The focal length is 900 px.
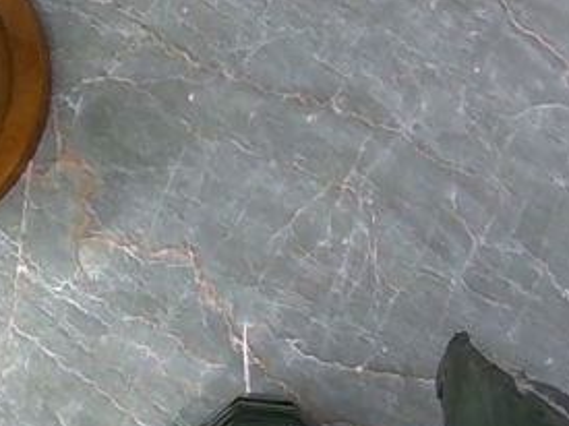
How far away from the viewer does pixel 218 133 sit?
0.972 ft

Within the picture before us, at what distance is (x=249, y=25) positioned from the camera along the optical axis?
0.300 m

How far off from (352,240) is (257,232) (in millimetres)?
31

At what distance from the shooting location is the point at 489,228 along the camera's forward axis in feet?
0.964

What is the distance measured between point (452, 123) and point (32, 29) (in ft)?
0.458

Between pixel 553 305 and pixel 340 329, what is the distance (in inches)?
2.66

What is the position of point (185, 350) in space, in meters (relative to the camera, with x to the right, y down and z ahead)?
(-0.033, 0.045, 0.290)

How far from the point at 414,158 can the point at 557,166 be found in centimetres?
4.5

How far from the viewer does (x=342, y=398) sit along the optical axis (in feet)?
0.946

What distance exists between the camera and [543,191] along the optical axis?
11.62 inches

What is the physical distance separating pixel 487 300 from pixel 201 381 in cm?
9.5

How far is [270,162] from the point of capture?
29.6 cm

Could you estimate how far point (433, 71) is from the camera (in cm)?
29.9

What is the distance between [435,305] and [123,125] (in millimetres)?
118

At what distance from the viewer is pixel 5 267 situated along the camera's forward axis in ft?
0.957

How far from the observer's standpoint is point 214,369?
0.289 meters

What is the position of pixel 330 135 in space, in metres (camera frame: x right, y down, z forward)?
(0.014, -0.025, 0.296)

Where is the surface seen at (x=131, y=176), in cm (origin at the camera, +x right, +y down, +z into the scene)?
(-5.1, -1.2, 29.5)
